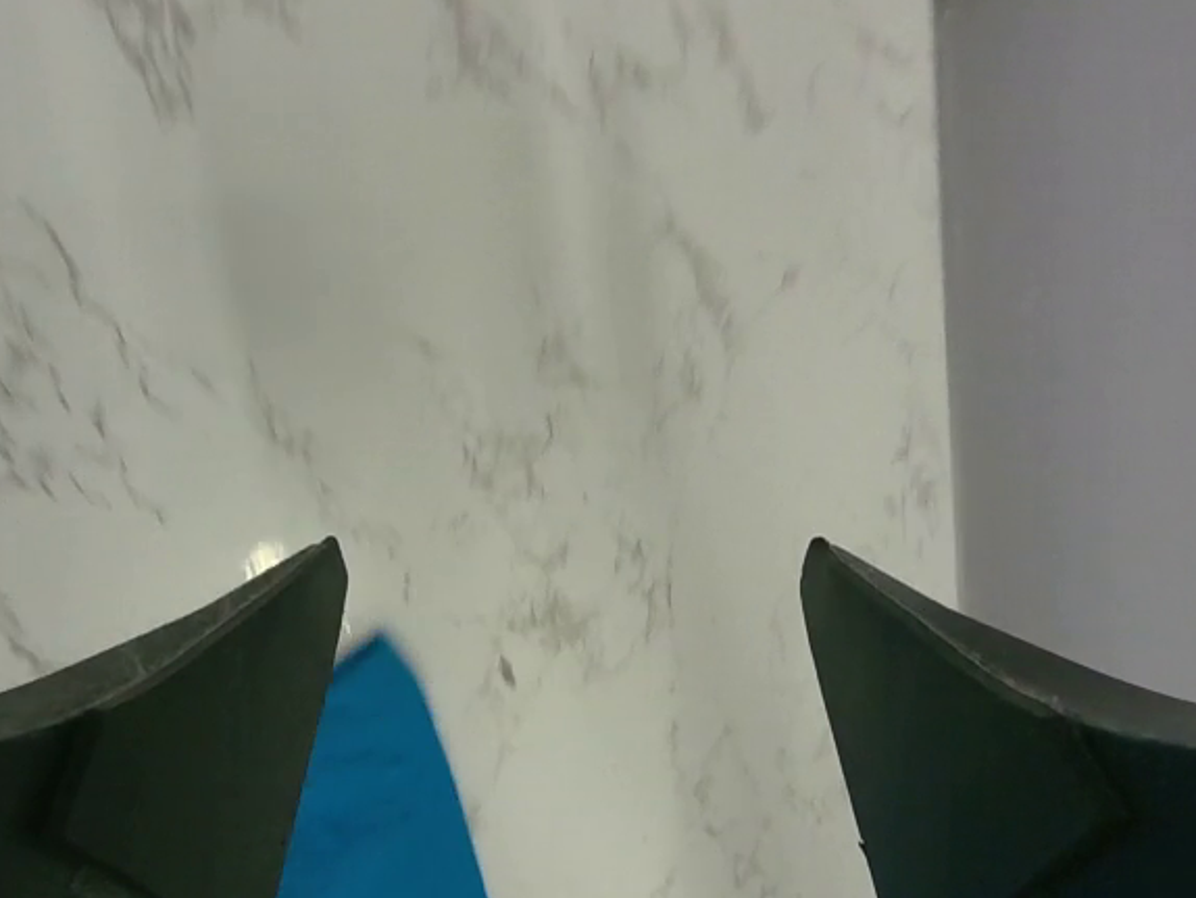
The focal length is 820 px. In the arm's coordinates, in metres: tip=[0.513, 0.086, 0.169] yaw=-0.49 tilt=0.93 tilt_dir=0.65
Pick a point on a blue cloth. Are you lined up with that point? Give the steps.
Blue cloth: at (382, 876)
Going straight down, the gripper lands at: (356, 493)
Error right in the picture ≈ 0.005 m
Error up in the picture ≈ -0.140 m
Picture right, in the arm's axes = (cos(yaw), sin(yaw)) = (cos(-0.49), sin(-0.49)) = (0.882, -0.471)
Picture up, in the arm's axes = (-sin(yaw), cos(yaw)) = (0.471, 0.882)
Move = error right × picture right + error up × picture up = 0.005 × (0.882, -0.471) + (-0.140) × (0.471, 0.882) = (-0.062, -0.126) m
Goal = tip + move = (0.513, 0.086) + (-0.062, -0.126) = (0.451, -0.040) m
Distance to move = √((-0.062)² + (-0.126)²) = 0.140 m
Lined up (within 0.02 m)? 0.140 ≥ 0.02, so no
